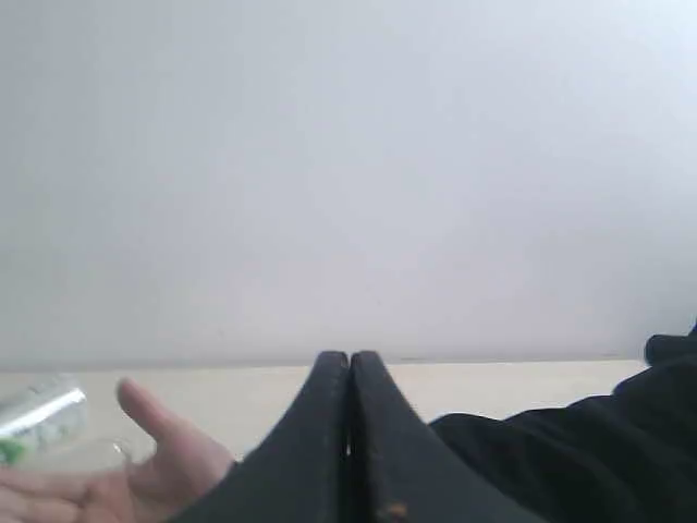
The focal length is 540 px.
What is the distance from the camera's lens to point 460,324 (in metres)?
0.743

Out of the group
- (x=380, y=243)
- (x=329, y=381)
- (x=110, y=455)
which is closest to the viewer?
(x=329, y=381)

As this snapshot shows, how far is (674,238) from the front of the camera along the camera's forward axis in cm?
73.8

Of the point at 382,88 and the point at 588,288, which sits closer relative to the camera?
the point at 382,88

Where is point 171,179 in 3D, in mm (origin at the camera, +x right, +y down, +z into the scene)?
(-212, -74, 653)

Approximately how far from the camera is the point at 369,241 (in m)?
0.697

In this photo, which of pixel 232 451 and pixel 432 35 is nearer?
pixel 232 451

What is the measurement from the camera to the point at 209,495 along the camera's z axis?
0.066 m

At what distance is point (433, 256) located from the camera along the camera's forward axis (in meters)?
0.711

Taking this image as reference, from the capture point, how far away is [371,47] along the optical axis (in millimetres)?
628

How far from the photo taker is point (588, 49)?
0.649 m

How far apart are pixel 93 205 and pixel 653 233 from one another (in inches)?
28.65

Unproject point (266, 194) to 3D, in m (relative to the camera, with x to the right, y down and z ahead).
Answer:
(-0.100, -0.057, 0.667)

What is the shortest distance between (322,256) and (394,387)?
1.966 feet

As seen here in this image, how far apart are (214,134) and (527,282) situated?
0.455 m

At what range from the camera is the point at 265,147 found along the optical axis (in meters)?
0.651

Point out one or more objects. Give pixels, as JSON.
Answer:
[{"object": "black sleeve", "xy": [567, 446]}]

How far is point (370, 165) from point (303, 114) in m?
0.103
